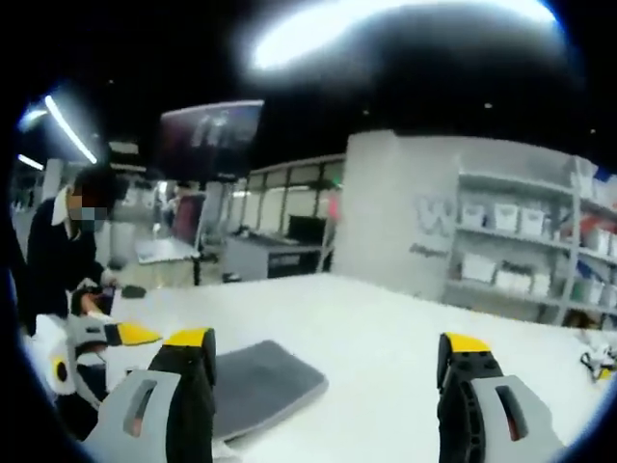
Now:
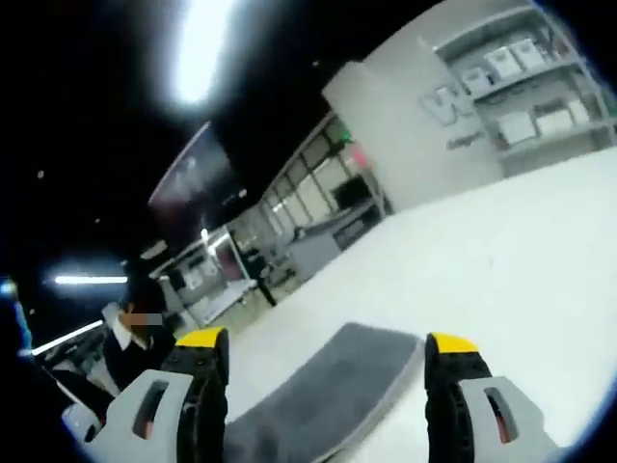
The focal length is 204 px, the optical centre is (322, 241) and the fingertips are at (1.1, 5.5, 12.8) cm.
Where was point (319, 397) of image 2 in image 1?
[238, 386]
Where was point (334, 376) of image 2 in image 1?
[254, 375]
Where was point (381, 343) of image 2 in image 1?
[296, 368]
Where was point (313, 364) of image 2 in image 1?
[234, 358]
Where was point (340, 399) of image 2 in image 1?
[257, 395]
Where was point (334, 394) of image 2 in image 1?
[251, 389]
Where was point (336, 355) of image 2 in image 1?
[259, 360]
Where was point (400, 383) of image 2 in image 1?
[302, 401]
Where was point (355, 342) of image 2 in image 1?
[276, 358]
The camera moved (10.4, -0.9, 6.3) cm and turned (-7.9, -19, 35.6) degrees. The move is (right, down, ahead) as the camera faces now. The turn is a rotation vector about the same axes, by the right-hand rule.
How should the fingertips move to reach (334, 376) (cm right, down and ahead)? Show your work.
Same point in image 1: (254, 375)
Lens distortion: large, but it mostly cancels out here
With the camera's turn undone = (254, 375) rotated by (7.9, 19, -35.6) degrees = (398, 334)
Parallax in x = 398 - 334 = 64 px
Pixels from centre = 398 - 322 = 76 px
Depth = (focal length * move right - pixels from centre * move ahead) / parallax = (204 * 10.4 - 76 * 6.3) / 64 = (2121.6 - 478.8) / 64 = 1642.8 / 64 = 25.7 cm
Right of the camera ~ 1.8 cm
Down from the camera ~ 20.3 cm
From the fingertips = (right, down, depth) - fingertips = (1.8, 20.3, 25.7) - (1.1, 5.5, 12.8) = (0.7, 14.8, 12.9) cm
Between the fingers? no
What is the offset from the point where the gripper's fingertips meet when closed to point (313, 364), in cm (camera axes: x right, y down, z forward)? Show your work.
Same point in image 1: (234, 358)
Lens distortion: large, but it mostly cancels out here
With the camera's turn undone = (234, 358) rotated by (7.9, 19, -35.6) degrees = (373, 329)
Parallax in x = 373 - 313 = 60 px
Pixels from centre = 373 - 322 = 51 px
Depth = (focal length * move right - pixels from centre * move ahead) / parallax = (204 * 10.4 - 51 * 6.3) / 60 = (2121.6 - 321.3) / 60 = 1800.3 / 60 = 30.0 cm
Right of the camera ~ -1.4 cm
Down from the camera ~ 20.7 cm
From the fingertips = (right, down, depth) - fingertips = (-1.4, 20.7, 30.0) - (1.1, 5.5, 12.8) = (-2.5, 15.2, 17.2) cm
Between the fingers? no
